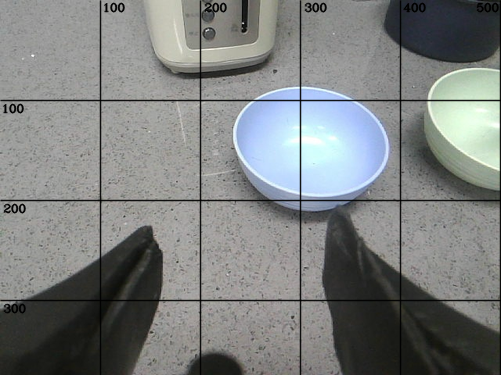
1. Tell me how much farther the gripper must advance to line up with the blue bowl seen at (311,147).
Roughly 0.274 m.
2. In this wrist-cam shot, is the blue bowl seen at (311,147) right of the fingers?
Yes.
